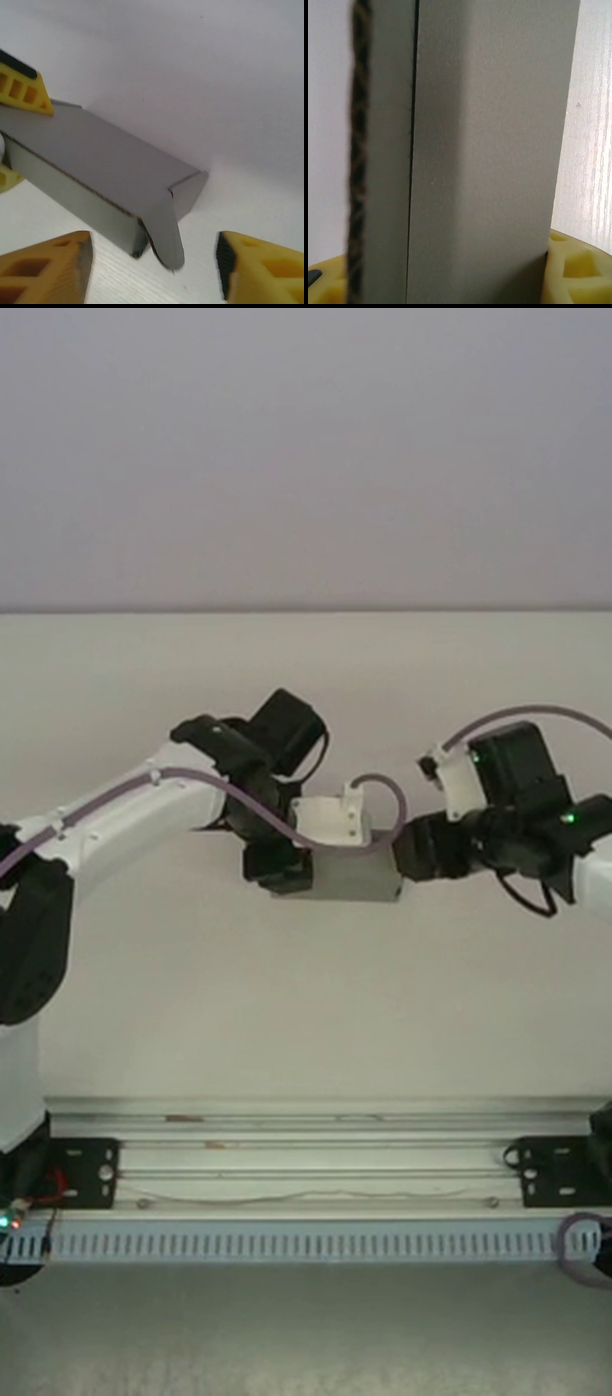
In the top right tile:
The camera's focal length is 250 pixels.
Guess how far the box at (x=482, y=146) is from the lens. Around 62 mm.
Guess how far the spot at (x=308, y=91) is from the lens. Around 176 mm.
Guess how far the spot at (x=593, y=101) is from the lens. Around 157 mm.
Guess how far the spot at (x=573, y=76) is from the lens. Around 157 mm.
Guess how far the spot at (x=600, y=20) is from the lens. Around 151 mm.
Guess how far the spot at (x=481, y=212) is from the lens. Around 66 mm.
